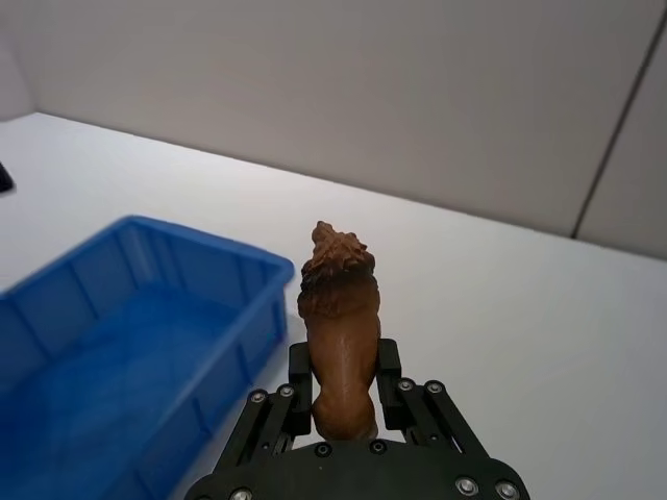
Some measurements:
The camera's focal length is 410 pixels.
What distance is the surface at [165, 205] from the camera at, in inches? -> 20.6 in.
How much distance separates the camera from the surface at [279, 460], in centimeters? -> The camera is 11.1 cm from the surface at [279, 460].
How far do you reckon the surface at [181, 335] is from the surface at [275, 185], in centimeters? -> About 26.4 cm.
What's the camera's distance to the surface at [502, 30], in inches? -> 15.1 in, roughly.
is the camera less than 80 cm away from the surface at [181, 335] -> Yes.
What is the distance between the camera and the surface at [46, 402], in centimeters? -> Approximately 29.8 cm.
